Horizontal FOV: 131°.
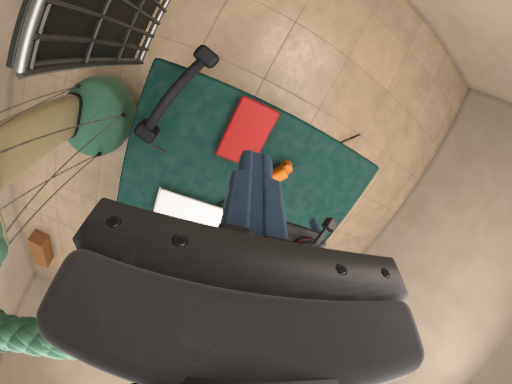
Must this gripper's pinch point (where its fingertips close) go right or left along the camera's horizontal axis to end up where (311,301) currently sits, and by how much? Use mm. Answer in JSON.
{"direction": "right", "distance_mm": 17}

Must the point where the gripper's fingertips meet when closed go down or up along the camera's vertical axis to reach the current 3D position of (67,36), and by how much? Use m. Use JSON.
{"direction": "up", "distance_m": 0.197}

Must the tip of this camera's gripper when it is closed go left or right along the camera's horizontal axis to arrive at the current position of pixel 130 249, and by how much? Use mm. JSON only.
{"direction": "left", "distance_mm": 31}

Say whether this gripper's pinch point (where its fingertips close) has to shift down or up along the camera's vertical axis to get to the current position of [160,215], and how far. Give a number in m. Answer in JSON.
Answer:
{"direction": "down", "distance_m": 0.026}

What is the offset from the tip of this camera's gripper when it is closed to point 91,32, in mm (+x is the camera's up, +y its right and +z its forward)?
(279, -306, 111)

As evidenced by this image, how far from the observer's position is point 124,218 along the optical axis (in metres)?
0.06

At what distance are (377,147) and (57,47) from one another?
6.723 ft

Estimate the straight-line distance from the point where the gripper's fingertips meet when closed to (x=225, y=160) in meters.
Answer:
0.65

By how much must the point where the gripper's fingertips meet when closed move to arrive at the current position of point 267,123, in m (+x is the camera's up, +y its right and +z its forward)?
(0.204, 0.039, 0.555)

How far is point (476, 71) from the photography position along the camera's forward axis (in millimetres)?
1151

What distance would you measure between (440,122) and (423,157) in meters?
0.43

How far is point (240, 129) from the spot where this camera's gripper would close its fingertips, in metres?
0.58

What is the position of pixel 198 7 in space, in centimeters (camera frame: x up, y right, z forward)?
(111.9, -34.9, 100.6)

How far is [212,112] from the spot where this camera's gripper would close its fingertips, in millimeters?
601

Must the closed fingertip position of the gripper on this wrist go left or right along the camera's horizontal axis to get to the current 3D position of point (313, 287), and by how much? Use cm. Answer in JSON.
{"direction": "right", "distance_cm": 1.8}

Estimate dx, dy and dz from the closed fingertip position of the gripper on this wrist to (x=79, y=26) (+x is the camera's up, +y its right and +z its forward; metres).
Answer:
(0.259, -0.295, 0.066)

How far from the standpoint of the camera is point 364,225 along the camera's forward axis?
7.227ft

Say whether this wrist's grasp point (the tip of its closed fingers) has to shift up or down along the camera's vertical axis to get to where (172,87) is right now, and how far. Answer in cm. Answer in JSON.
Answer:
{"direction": "up", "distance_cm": 24.0}

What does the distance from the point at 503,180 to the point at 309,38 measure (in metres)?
2.02

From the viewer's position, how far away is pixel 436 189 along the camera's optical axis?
1.78 metres
